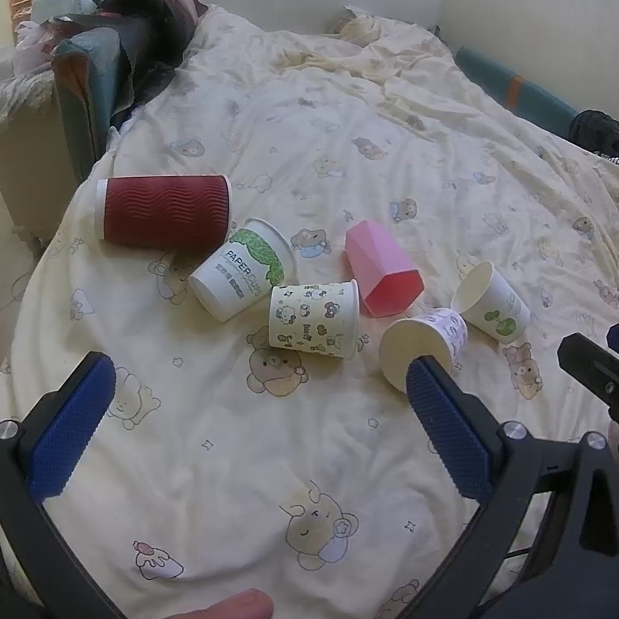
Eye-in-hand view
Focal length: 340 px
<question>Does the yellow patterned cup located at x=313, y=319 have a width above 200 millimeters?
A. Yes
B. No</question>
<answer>B. No</answer>
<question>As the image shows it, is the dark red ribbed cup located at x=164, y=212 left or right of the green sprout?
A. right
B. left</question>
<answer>B. left</answer>
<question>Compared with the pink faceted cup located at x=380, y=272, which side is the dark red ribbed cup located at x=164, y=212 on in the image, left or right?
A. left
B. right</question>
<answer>A. left</answer>
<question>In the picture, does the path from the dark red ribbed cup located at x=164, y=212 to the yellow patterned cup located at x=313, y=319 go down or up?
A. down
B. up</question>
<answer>A. down</answer>
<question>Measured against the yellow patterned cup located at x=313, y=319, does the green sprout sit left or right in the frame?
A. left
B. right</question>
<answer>B. right</answer>
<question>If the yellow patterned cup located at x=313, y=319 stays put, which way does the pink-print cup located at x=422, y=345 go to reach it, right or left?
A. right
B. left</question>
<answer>B. left</answer>
